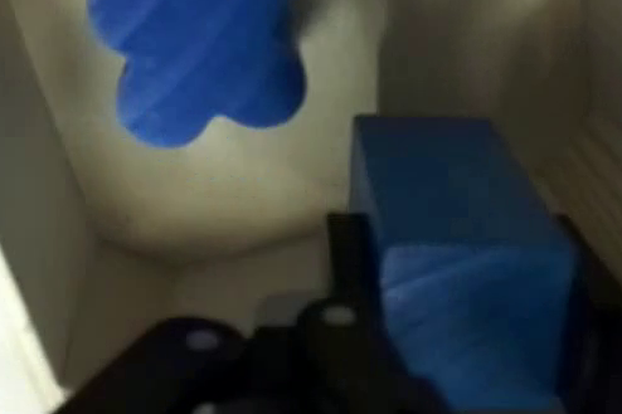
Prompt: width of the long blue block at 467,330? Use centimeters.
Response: approximately 3.1cm

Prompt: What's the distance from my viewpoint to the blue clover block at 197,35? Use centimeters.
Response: approximately 16.4cm

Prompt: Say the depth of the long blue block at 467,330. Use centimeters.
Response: approximately 14.6cm

